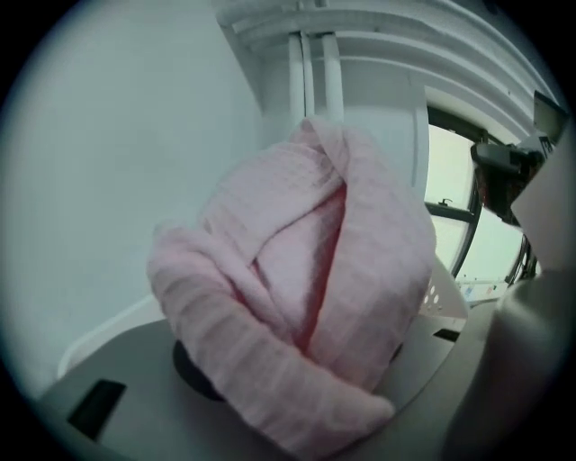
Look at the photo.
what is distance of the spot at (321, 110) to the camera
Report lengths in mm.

approximately 592 mm

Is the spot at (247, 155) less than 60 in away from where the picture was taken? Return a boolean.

true

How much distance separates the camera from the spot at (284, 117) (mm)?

approximately 787 mm

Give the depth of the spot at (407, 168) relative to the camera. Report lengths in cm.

approximately 66.9 cm

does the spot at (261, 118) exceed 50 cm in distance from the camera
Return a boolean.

true

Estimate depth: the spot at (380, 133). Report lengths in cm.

approximately 64.7 cm

